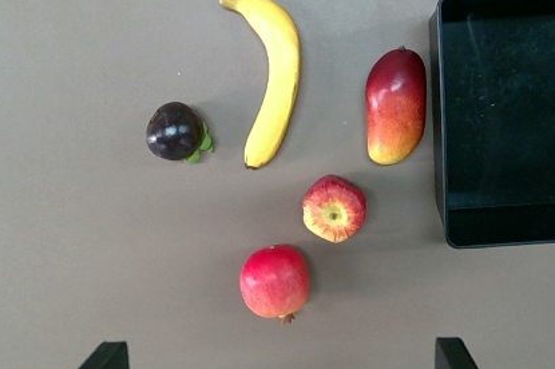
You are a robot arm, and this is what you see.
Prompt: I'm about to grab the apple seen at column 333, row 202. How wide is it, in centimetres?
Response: about 6.8 centimetres

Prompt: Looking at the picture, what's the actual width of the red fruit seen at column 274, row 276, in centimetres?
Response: about 7.5 centimetres

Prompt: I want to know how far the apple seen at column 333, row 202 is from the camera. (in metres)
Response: about 0.541 metres

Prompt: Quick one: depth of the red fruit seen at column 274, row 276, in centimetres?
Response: about 55.7 centimetres

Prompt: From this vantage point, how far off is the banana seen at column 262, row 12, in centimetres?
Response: about 53.6 centimetres

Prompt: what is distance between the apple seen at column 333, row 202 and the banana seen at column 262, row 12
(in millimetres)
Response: about 210 millimetres

